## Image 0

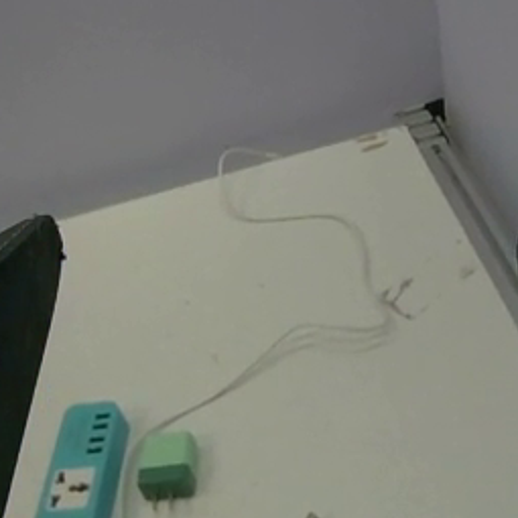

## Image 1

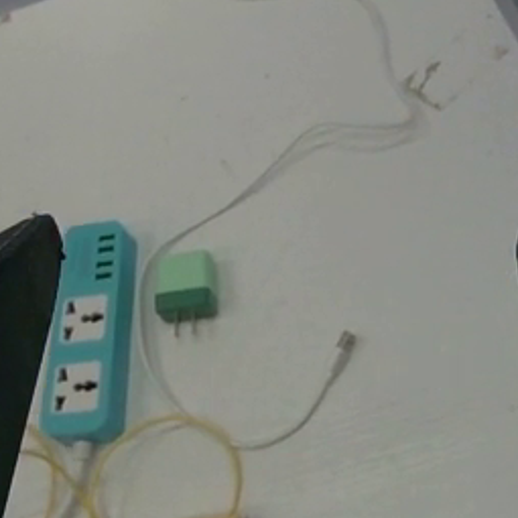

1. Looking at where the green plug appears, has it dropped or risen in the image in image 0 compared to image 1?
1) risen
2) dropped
2
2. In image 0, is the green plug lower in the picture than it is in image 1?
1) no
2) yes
2
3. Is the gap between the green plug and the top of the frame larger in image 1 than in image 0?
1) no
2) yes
1
